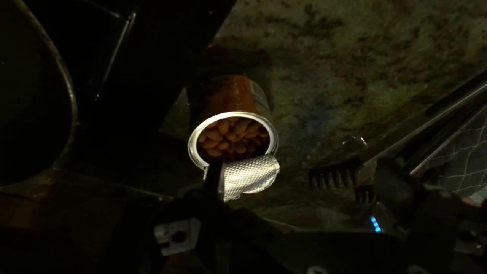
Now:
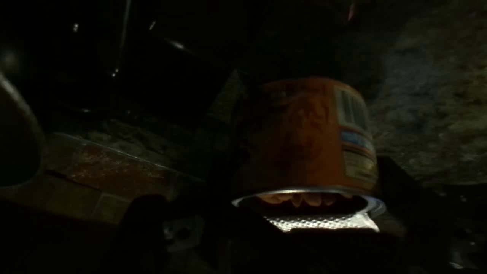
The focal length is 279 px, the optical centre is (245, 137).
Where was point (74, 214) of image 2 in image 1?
[42, 227]
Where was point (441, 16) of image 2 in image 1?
[297, 58]
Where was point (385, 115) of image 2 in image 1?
[282, 120]
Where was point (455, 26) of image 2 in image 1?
[306, 63]
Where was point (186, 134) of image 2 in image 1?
[141, 148]
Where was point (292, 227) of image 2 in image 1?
[230, 190]
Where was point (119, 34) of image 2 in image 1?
[106, 71]
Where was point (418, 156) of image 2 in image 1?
[308, 149]
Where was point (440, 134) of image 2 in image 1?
[317, 131]
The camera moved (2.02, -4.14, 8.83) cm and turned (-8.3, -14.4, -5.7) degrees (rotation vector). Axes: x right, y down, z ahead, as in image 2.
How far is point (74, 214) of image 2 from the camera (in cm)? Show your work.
In image 1: (42, 227)
Lens distortion: small
With the camera's turn undone = (42, 227) rotated by (8.3, 14.4, 5.7) degrees = (134, 161)
Parallax in x = 134 − 74 = 60 px
Pixels from centre = 134 − 245 = -111 px
Depth = (focal length × move right − pixels from centre × move ahead) / parallax = (279 × 2.02 − (-111) × 8.83) / 60 = (563.58 − (-980.13)) / 60 = 1543.71 / 60 = 25.7 cm
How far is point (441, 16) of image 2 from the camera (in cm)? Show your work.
In image 1: (297, 58)
Lens distortion: small
With the camera's turn undone = (297, 58) rotated by (8.3, 14.4, 5.7) degrees = (392, 13)
Parallax in x = 392 − 441 = -49 px
Pixels from centre = 392 − 245 = 147 px
Depth = (focal length × move right − pixels from centre × move ahead) / parallax = (279 × 2.02 − 147 × 8.83) / (-49) = (563.58 − 1298.01) / (-49) = -734.43 / (-49) = 15.0 cm
